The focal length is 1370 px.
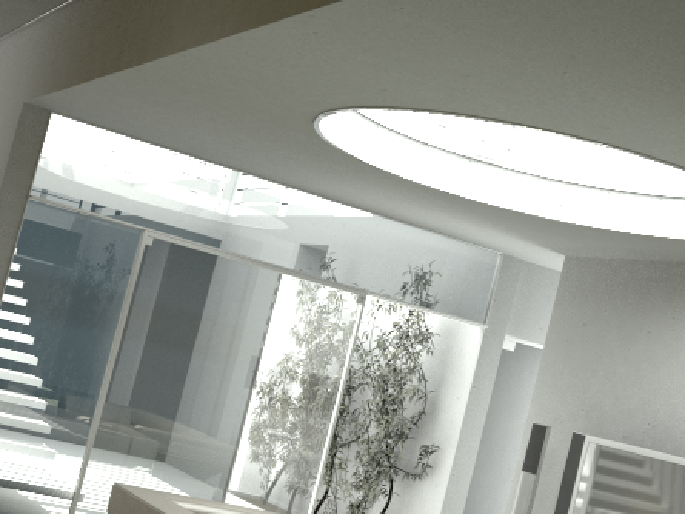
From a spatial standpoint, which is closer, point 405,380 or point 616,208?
point 616,208

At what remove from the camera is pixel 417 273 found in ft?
34.1

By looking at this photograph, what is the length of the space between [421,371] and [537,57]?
22.0 feet

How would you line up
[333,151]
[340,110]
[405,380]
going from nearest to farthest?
[340,110] < [333,151] < [405,380]

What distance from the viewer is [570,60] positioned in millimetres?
4796

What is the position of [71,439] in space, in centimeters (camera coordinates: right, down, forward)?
(-184, 124, 924)

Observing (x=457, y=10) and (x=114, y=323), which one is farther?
(x=114, y=323)

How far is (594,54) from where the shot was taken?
4645 millimetres

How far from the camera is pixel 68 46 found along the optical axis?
8.29 metres

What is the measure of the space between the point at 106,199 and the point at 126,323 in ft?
2.83

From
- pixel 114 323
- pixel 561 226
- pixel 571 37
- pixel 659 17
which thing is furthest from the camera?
pixel 114 323

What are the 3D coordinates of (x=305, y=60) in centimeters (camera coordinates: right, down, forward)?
(-16, -83, 581)

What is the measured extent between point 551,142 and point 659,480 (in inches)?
86.2

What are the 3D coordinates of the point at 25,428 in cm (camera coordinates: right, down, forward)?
(-212, 115, 910)

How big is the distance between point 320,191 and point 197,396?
1698mm

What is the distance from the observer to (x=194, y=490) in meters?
9.60

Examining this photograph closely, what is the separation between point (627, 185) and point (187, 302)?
3.19m

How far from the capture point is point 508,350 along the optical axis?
1099 centimetres

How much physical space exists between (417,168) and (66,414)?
2988 mm

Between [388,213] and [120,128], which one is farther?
[388,213]

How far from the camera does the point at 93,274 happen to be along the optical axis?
9275mm

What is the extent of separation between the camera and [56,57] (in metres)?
8.52

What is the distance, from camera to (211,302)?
9.61 m
